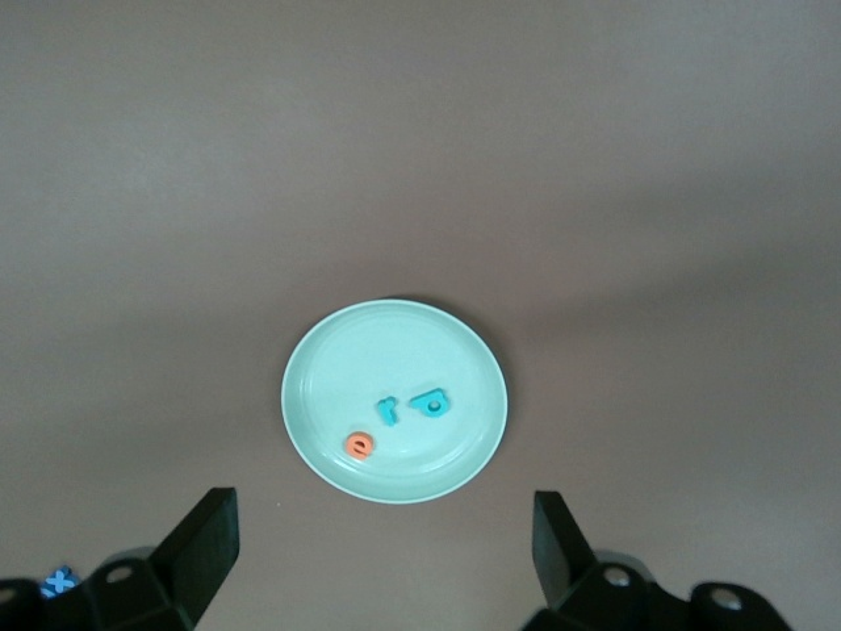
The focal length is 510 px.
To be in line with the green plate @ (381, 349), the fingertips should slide 2.4 cm to the left.
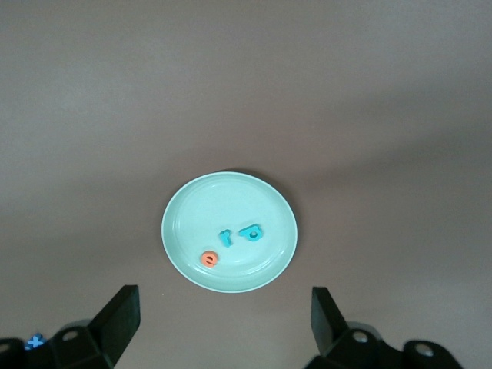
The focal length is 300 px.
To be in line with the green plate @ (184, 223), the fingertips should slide 8.2 cm to the left.
